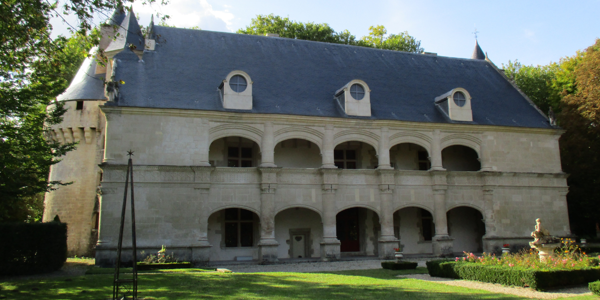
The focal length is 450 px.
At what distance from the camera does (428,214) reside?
2251 cm

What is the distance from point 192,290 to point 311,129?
434 inches

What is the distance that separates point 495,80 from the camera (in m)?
25.6

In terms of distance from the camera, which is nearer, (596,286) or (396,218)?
(596,286)

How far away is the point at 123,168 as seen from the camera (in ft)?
56.0

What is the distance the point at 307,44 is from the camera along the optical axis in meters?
24.2

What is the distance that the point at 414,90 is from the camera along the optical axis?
2309 centimetres

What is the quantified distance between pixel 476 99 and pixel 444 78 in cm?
212

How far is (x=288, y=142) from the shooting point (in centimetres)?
2072

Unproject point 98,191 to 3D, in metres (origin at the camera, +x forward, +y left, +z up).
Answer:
(19.58, 8.73, -1.80)

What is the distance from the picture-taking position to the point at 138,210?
16964 mm

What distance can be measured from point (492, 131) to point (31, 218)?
28867mm

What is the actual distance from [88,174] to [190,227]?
23.8 feet

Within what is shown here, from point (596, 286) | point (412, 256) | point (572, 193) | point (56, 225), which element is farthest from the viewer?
point (572, 193)

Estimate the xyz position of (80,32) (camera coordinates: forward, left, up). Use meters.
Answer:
(9.38, 4.57, 2.46)

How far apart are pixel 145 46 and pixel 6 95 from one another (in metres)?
8.57

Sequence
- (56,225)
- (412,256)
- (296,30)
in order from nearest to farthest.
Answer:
(56,225) < (412,256) < (296,30)

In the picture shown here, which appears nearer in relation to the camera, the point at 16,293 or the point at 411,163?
the point at 16,293

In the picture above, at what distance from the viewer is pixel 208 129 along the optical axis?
18.3m

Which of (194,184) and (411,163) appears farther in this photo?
(411,163)

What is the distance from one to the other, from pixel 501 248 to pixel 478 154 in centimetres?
444

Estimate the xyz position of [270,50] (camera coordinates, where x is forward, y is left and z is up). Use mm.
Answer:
(22853, 1504, 5042)

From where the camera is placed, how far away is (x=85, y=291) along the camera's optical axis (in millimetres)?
9646
